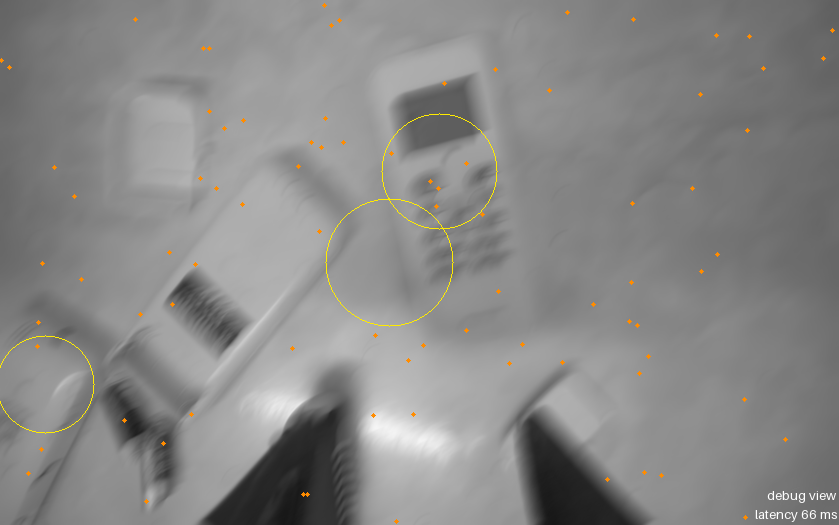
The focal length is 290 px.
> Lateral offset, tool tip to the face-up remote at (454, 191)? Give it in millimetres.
right 20 mm
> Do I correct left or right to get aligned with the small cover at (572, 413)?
right
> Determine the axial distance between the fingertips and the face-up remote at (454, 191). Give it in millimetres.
approximately 75 mm
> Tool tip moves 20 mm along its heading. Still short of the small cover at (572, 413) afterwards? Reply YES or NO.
YES
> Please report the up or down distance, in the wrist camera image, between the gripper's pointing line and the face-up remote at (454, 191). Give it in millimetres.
up 54 mm
